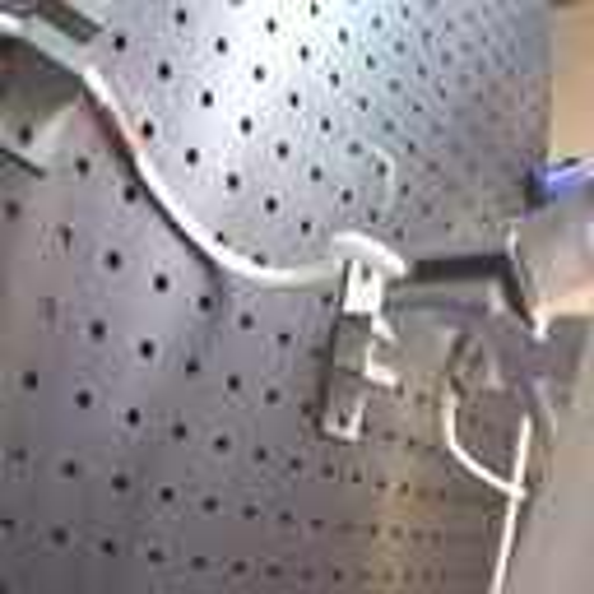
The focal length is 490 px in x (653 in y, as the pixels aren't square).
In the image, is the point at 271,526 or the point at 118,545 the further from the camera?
the point at 271,526

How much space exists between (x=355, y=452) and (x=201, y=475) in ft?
0.343

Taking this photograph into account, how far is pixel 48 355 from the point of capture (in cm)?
19.0

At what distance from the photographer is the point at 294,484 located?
0.890 feet

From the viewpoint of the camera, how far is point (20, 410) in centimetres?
18.2

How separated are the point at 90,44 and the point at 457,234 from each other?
27.9cm

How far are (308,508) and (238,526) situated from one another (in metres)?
0.047

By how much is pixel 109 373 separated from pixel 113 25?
12.1 cm

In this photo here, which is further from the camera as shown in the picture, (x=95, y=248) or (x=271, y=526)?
(x=271, y=526)

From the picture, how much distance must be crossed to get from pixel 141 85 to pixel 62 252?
69 millimetres

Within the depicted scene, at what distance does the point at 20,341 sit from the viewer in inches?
7.18

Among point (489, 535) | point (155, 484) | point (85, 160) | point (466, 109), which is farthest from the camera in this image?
point (489, 535)

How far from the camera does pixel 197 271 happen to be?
233mm

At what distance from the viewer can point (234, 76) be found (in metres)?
0.243

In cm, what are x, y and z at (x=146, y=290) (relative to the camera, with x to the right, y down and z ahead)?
(-7.1, -0.4, 21.7)

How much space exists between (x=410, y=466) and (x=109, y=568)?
21.0 cm

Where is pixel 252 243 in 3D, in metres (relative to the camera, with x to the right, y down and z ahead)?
(-0.025, -0.022, 0.253)

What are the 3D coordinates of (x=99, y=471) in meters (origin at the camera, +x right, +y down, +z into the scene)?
(-0.092, 0.058, 0.204)

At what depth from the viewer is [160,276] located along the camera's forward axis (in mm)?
234

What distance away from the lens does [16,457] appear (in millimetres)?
193

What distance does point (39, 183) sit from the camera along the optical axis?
18.6 cm

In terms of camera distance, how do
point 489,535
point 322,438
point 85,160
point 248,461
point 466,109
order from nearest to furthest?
point 85,160 → point 248,461 → point 322,438 → point 466,109 → point 489,535

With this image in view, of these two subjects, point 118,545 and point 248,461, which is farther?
point 248,461
